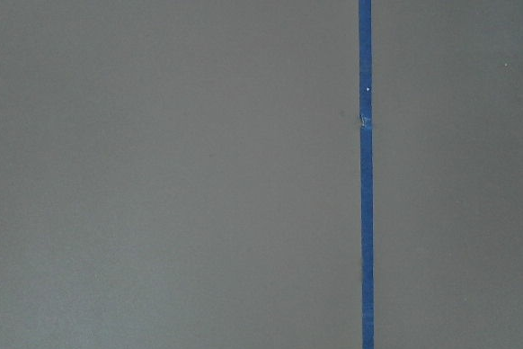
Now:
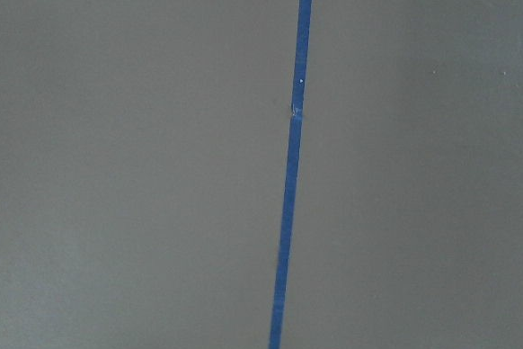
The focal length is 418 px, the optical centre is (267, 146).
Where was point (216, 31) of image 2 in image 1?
[276, 48]
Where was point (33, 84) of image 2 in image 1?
[101, 123]
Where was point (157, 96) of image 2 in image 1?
[224, 121]
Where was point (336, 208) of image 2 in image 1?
[416, 214]
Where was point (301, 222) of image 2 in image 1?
[381, 233]
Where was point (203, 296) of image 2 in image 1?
[289, 316]
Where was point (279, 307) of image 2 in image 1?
[367, 319]
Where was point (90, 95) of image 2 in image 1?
[158, 128]
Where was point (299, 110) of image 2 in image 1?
[368, 119]
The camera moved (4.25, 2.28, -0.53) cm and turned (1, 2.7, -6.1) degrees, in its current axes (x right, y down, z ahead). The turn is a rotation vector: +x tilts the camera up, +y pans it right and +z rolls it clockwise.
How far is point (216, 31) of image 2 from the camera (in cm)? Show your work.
Same point in image 1: (276, 48)
Lens distortion: small
Corrected for the turn = (276, 48) rotated by (-1, -2.7, 6.1) degrees = (266, 56)
Shift in x = 266 - 216 = 50 px
Pixels from centre = 266 - 267 = -1 px
Depth = (focal length * move right - pixels from centre * move ahead) / shift = (418 * 4.25 - (-1) * (-0.53)) / 50 = (1776.5 - 0.53) / 50 = 1775.97 / 50 = 35.5 cm
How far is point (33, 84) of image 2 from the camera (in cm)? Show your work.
Same point in image 1: (101, 123)
Lens distortion: small
Corrected for the turn = (101, 123) rotated by (-1, -2.7, 6.1) degrees = (81, 111)
Shift in x = 81 - 33 = 48 px
Pixels from centre = 81 - 267 = -186 px
Depth = (focal length * move right - pixels from centre * move ahead) / shift = (418 * 4.25 - (-186) * (-0.53)) / 48 = (1776.5 - 98.58) / 48 = 1677.92 / 48 = 35.0 cm
